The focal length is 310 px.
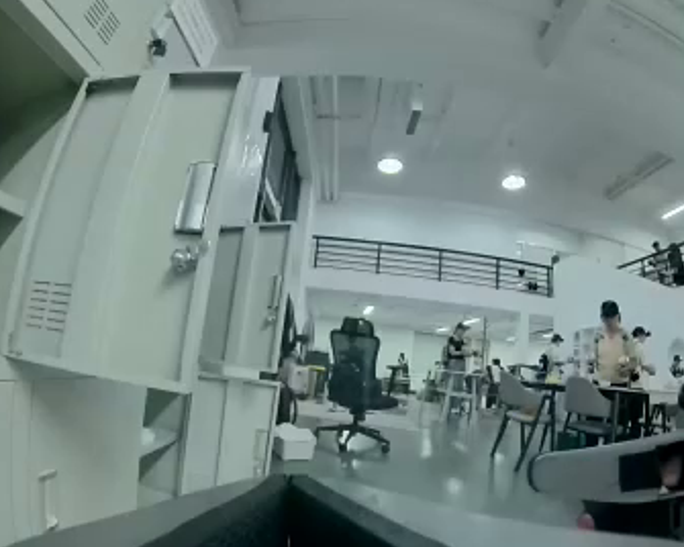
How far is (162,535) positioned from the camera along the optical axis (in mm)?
49

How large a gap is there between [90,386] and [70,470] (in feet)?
0.449

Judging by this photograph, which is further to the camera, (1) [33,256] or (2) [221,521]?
(1) [33,256]

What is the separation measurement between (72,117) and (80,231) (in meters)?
0.175

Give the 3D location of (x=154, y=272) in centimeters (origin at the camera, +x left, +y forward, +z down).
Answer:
(22.8, 33.6, -0.8)

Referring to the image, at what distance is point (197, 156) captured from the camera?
14.91 inches

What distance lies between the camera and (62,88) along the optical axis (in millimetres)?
352

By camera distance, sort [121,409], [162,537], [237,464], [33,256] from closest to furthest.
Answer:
[162,537], [33,256], [121,409], [237,464]

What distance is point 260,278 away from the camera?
2.822 feet

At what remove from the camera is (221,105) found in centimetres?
40.2

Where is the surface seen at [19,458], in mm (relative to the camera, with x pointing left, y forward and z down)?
(385, 204, 211)

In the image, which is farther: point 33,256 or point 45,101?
point 45,101

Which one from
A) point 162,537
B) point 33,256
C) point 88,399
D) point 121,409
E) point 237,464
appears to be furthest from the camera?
point 237,464

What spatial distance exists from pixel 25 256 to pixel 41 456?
0.882ft

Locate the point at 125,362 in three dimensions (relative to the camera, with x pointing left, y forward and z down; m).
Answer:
(0.255, 0.298, 0.100)

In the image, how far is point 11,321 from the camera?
0.752 feet

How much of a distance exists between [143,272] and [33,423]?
25.2 cm

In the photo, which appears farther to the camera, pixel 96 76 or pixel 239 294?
pixel 239 294

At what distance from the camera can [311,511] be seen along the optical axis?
0.080 meters

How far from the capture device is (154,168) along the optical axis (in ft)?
1.207

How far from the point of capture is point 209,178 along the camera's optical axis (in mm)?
371

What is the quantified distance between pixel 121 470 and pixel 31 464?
24.0 cm
